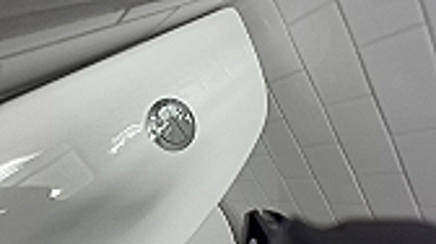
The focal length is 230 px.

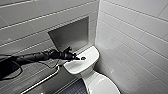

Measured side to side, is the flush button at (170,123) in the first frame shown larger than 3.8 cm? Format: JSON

{"estimate": true}

